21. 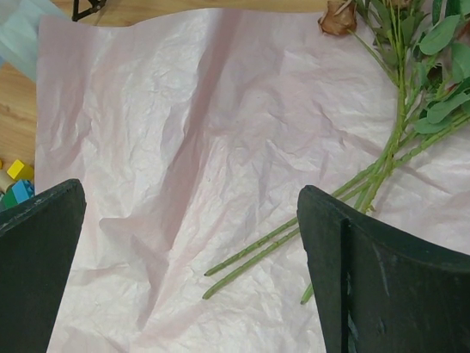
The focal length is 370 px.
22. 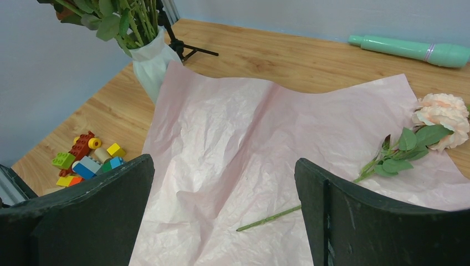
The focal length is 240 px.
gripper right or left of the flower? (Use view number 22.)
Left.
